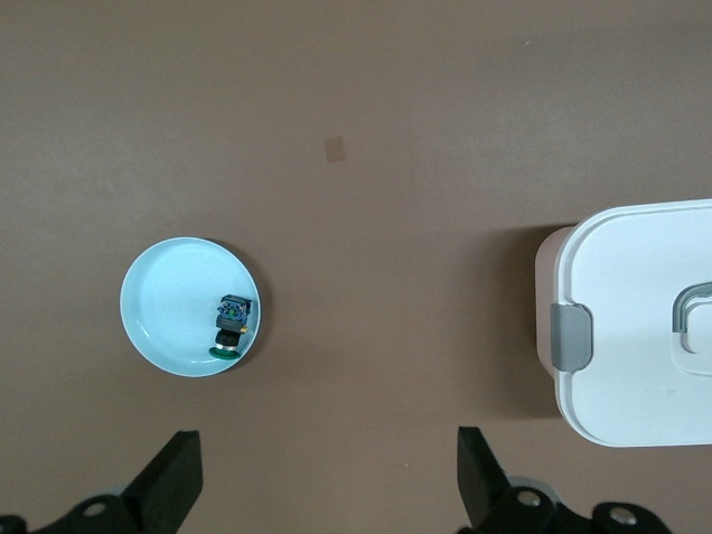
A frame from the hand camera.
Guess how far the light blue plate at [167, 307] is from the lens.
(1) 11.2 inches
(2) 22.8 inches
2

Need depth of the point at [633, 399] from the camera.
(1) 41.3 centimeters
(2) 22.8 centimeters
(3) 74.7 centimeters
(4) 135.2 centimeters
1

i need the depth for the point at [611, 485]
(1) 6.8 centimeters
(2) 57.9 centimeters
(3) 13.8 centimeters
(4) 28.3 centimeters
2

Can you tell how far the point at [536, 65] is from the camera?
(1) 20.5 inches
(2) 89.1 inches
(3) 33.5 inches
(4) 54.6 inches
1

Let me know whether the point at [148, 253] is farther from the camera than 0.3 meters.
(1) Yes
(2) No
1

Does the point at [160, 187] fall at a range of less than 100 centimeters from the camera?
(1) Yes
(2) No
1

